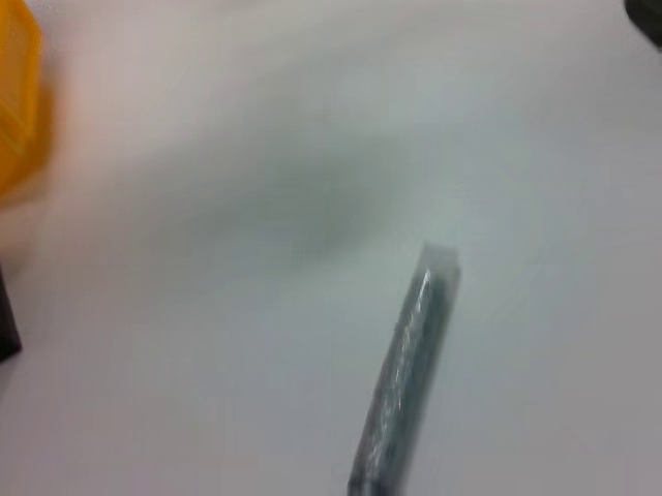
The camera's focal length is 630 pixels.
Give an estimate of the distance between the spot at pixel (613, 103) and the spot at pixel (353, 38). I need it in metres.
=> 0.148 m
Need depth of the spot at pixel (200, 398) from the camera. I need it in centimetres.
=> 25.2 cm
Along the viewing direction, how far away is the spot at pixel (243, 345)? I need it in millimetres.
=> 261 mm
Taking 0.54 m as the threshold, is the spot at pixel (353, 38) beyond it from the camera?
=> nope
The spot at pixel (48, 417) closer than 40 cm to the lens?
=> yep
